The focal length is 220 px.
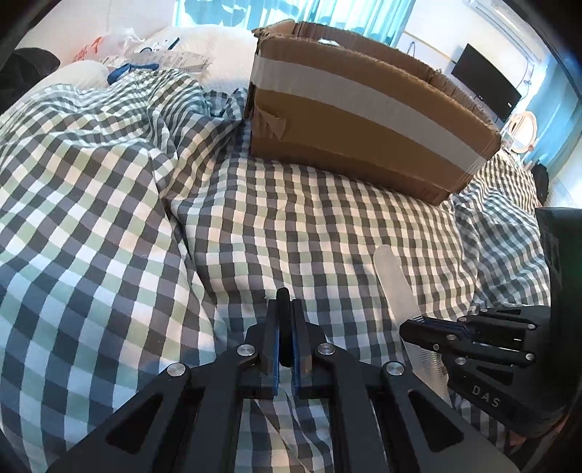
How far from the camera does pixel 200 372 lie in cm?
6.9

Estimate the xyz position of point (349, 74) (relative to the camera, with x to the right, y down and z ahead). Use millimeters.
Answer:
(51, -136, 128)

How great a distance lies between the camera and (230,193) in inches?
7.16

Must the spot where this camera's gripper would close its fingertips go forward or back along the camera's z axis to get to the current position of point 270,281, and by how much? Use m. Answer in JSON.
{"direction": "forward", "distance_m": 0.021}

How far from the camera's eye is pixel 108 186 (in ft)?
0.31

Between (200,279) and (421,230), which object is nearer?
(200,279)

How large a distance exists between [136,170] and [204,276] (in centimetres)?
8.5

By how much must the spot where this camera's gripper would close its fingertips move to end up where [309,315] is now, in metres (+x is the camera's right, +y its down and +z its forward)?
(0.020, 0.013, 0.027)

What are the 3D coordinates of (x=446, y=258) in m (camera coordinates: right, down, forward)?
(0.191, 0.010, 0.211)

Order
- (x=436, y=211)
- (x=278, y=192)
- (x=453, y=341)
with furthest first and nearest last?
1. (x=436, y=211)
2. (x=278, y=192)
3. (x=453, y=341)

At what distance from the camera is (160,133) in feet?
0.58

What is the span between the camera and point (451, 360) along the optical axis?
94mm

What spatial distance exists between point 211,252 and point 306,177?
12.8cm

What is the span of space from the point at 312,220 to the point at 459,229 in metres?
0.23

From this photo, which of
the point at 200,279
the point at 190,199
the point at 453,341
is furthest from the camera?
the point at 190,199

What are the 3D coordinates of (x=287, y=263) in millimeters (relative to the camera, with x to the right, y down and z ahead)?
(4, 11, 172)

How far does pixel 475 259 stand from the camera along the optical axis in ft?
0.68

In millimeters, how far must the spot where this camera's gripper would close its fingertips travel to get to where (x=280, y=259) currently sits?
50

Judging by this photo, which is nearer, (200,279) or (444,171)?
(200,279)

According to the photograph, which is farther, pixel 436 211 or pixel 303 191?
pixel 436 211

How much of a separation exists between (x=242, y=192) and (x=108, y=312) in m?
0.14

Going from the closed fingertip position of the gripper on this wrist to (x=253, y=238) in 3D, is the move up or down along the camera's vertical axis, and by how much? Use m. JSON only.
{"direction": "up", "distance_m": 0.043}

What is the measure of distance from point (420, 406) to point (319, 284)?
0.12 metres

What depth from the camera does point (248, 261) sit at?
0.15 metres

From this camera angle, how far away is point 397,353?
150mm

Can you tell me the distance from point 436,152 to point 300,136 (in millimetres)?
142

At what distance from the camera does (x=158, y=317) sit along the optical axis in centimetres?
9.0
